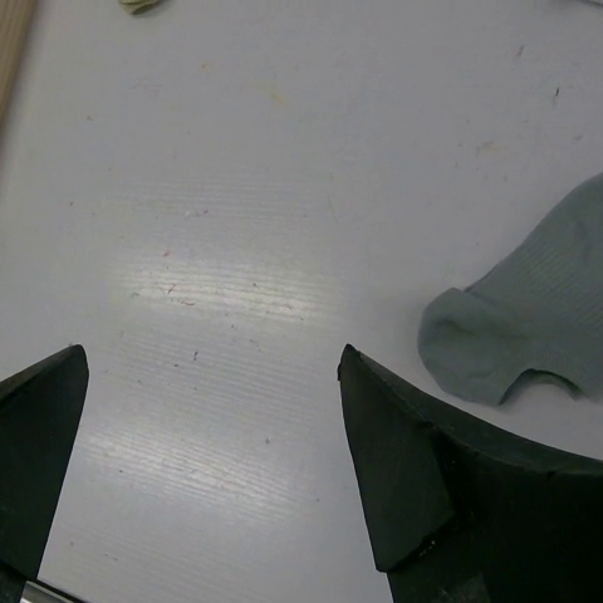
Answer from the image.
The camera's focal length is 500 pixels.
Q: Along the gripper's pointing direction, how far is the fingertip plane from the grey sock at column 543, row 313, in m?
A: 0.080 m
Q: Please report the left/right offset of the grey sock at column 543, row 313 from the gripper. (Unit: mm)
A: right 171 mm
